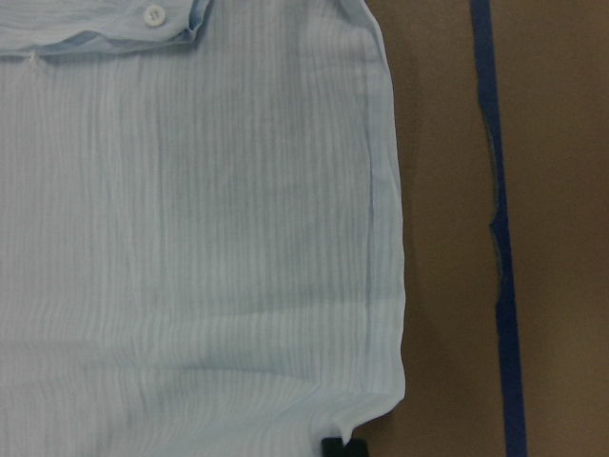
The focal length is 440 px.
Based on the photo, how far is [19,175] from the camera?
26.5 centimetres

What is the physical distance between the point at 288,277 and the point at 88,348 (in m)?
0.124

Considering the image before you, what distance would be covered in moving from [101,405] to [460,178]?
0.233 metres

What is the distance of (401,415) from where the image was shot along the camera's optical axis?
22.3 cm

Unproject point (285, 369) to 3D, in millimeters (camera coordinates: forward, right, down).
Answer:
(230, -10, 75)

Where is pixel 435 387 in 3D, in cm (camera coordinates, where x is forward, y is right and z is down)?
(22.2, 6.5, 8.1)

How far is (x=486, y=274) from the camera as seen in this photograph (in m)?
0.221

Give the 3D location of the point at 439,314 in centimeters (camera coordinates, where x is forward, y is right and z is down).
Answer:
(22.4, 6.8, 4.5)

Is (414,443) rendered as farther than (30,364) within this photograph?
No

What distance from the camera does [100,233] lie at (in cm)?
25.5

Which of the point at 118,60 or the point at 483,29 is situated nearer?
the point at 483,29

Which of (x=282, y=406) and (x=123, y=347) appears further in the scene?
(x=123, y=347)

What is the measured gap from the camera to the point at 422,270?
22.6cm

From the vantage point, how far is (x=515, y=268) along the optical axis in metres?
0.219

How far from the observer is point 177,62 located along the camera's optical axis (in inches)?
9.95

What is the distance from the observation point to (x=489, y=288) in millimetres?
221

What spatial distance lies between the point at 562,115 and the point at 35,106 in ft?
0.970

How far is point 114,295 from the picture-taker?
0.251 m

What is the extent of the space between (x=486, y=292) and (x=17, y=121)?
287 mm

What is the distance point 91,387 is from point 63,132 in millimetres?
149

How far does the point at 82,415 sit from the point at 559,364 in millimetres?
257
